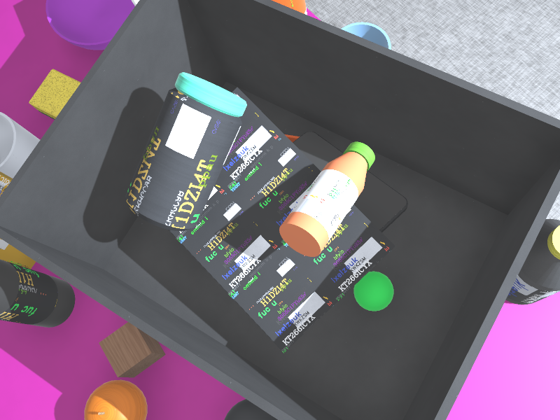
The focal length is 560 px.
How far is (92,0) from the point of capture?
2.608 ft

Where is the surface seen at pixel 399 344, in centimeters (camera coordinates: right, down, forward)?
(13.0, 14.6, 60.4)

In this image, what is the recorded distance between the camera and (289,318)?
22.25 inches

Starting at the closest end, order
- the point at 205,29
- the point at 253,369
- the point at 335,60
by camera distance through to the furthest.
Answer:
the point at 335,60
the point at 253,369
the point at 205,29

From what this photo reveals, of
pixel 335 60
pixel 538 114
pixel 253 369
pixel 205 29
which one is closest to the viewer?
pixel 538 114

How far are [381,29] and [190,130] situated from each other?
26.7 cm

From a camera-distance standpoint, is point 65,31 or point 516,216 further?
point 65,31

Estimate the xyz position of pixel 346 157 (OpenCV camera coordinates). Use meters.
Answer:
(0.064, -0.051, 0.535)

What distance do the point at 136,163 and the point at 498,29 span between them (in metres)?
1.195

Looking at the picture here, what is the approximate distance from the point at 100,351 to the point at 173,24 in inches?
14.99

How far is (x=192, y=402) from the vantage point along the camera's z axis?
0.622 m

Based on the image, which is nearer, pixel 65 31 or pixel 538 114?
pixel 538 114

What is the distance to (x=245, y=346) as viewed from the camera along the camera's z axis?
0.628 m

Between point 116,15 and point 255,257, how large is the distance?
17.44 inches

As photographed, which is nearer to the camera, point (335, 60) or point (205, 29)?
point (335, 60)

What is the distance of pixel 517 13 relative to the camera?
4.836 ft

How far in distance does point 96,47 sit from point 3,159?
0.643 feet

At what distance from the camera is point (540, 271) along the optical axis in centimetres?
48.8

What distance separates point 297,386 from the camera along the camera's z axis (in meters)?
0.607

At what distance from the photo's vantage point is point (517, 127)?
1.496 feet

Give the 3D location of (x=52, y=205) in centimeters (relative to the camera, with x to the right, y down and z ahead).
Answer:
(-22.0, -0.4, 53.8)

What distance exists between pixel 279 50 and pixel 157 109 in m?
0.156

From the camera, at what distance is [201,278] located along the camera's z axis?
65.9 cm
